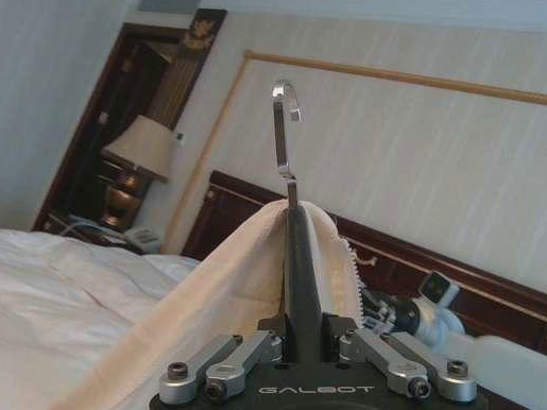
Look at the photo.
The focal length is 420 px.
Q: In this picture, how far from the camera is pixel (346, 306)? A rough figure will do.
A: 27 centimetres
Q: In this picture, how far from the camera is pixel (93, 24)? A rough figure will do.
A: 339 centimetres
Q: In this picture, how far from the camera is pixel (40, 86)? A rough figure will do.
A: 321 centimetres
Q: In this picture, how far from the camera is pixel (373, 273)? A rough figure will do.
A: 187 centimetres
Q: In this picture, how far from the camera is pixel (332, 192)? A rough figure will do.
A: 213 centimetres
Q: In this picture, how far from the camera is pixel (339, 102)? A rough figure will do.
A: 227 centimetres
